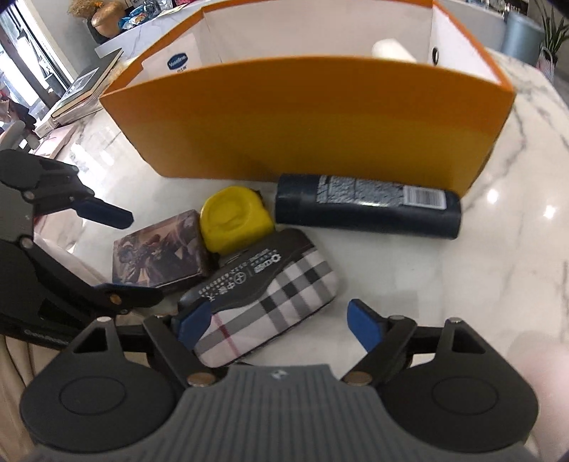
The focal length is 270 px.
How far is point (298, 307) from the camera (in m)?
0.149
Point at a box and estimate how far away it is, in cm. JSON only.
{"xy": [283, 87], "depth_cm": 12.2}
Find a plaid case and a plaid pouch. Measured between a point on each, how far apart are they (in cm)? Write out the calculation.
Plaid case: pixel (307, 284), depth: about 15.1 cm
Plaid pouch: pixel (281, 281), depth: about 15.2 cm
Gap in the image plane: about 1.5 cm
Depth gap = 15.2 - 15.1 = 0.1 cm
Total distance = sqrt(gap in the image plane^2 + depth gap^2) = sqrt(1.5^2 + 0.1^2) = 1.5 cm
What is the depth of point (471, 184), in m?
0.146
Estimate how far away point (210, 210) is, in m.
0.184
